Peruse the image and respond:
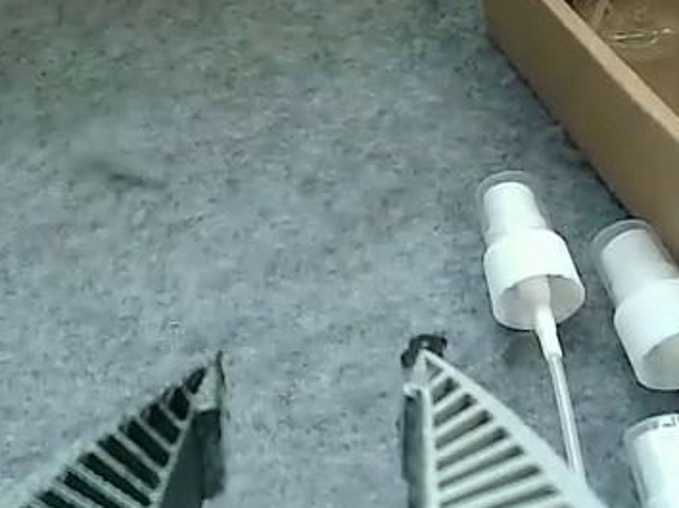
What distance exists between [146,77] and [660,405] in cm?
21.0

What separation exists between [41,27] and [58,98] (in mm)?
49

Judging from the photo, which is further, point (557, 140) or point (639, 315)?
point (557, 140)

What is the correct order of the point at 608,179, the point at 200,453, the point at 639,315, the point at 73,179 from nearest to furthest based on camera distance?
the point at 200,453 < the point at 639,315 < the point at 608,179 < the point at 73,179

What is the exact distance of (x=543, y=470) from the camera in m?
0.10

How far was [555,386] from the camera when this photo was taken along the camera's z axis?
220 millimetres

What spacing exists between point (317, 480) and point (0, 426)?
94 millimetres

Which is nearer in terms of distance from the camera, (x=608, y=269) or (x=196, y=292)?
(x=608, y=269)

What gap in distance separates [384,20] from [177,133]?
0.289 feet

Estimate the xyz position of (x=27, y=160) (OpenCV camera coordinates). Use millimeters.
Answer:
(-113, -34, 306)

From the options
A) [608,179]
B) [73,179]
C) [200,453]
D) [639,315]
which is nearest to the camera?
[200,453]

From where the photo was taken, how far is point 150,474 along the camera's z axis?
0.11m

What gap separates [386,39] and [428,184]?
73mm

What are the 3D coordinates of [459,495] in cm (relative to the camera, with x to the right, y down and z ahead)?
(1.4, 2.8, 10.2)

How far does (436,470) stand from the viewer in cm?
10.7

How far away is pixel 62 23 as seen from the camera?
1.159 ft

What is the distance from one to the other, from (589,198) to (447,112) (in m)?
0.06

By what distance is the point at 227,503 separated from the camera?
218 mm

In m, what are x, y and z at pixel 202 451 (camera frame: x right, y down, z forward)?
(-0.020, 0.028, 0.123)

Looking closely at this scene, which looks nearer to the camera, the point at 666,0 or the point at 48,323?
the point at 48,323

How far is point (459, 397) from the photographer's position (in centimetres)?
12.1

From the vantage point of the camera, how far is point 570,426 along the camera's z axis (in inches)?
8.47

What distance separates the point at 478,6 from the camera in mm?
320
